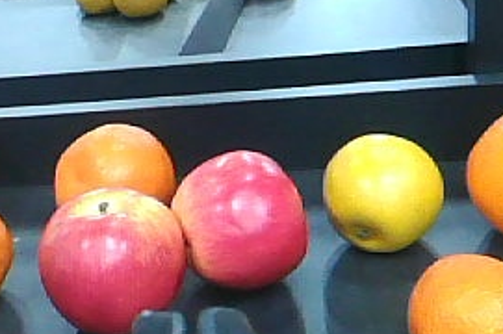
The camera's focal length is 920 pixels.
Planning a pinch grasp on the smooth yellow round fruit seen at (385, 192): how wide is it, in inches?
3.3 inches.

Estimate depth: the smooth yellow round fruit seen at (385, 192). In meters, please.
0.632 meters.

